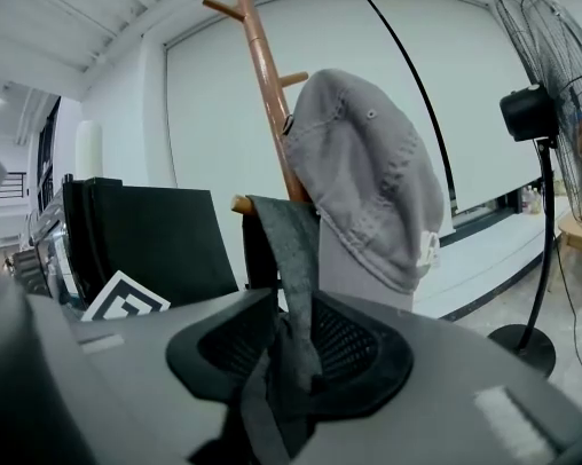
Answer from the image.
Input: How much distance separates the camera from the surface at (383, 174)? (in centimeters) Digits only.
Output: 9.9
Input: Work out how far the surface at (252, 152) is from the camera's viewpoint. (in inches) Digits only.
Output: 36.7
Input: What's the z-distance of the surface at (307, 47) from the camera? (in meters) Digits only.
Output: 0.722
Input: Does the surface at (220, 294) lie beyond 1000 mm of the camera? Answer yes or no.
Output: no
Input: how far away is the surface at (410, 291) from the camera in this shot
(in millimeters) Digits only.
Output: 125
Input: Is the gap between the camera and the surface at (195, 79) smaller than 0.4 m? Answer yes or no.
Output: no
